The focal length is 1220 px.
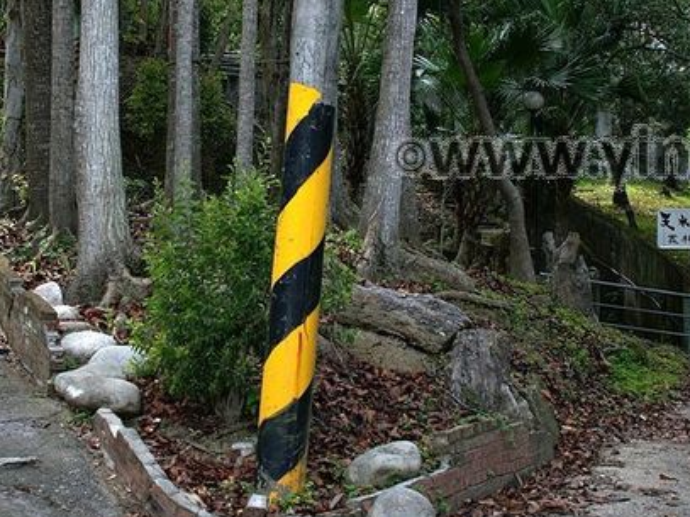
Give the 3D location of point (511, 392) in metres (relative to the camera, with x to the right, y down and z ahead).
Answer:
(1.13, 0.90, 8.65)

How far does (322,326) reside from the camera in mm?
8387

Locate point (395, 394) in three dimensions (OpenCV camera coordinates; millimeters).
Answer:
(324, 884, 8257)

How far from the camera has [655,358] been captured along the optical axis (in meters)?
15.0

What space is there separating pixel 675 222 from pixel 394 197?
730 centimetres

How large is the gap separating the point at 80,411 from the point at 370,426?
186 cm

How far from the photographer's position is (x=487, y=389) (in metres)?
8.46

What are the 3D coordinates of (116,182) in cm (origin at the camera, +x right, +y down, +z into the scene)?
(-183, -61, 965)

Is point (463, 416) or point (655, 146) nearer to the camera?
point (463, 416)

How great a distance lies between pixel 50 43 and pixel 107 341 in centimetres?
450

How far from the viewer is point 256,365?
7447mm

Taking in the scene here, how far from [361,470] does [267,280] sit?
1195 millimetres

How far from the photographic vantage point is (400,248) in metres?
11.5

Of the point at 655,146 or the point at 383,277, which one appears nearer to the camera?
the point at 383,277

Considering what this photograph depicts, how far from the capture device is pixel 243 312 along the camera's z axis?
717 cm

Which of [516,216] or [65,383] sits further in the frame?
[516,216]

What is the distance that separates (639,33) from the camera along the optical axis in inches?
1023

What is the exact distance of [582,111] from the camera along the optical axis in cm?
1856

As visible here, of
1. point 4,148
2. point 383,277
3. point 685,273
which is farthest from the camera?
point 685,273

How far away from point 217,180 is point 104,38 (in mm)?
6984

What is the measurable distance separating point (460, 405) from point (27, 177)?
632 cm

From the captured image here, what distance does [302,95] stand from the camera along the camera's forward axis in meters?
6.49

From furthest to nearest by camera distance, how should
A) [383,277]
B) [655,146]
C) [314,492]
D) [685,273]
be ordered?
[655,146], [685,273], [383,277], [314,492]
